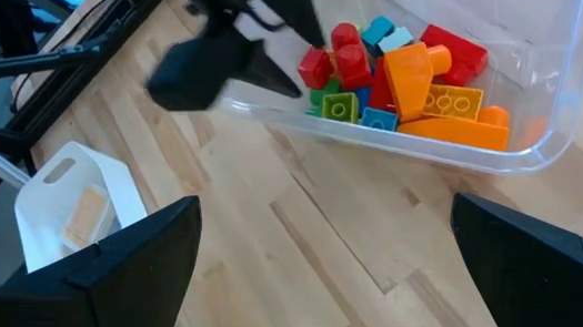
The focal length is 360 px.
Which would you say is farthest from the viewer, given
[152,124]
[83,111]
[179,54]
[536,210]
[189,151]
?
[83,111]

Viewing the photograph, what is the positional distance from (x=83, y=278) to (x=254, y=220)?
1.218ft

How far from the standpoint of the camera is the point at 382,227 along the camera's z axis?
0.364 m

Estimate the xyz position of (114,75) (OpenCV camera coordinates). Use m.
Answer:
(-0.299, -0.149, 0.616)

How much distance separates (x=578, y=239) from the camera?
0.240ft

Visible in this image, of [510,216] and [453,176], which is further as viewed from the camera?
[453,176]

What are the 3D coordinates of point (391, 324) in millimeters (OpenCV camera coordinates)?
(94, 152, 340)

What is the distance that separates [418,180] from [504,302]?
0.286m

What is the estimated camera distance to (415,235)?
34.8cm

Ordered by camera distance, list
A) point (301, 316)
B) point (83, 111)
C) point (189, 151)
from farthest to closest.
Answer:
point (83, 111) → point (189, 151) → point (301, 316)

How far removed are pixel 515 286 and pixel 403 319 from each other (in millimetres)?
288

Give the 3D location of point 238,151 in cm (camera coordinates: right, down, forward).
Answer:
(-6.7, -1.6, 46.4)

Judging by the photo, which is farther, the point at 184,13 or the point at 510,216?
the point at 184,13

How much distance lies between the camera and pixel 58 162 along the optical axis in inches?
20.08

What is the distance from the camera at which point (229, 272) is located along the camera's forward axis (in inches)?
16.92

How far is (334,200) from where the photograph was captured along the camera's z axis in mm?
393

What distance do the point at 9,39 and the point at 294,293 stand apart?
198.1cm

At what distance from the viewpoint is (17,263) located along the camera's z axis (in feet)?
2.039

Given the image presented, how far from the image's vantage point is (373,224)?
369 mm

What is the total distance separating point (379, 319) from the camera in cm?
34.6

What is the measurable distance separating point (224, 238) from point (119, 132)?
270 mm

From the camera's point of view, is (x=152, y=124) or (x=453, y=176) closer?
(x=453, y=176)

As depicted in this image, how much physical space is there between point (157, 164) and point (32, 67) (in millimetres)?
269
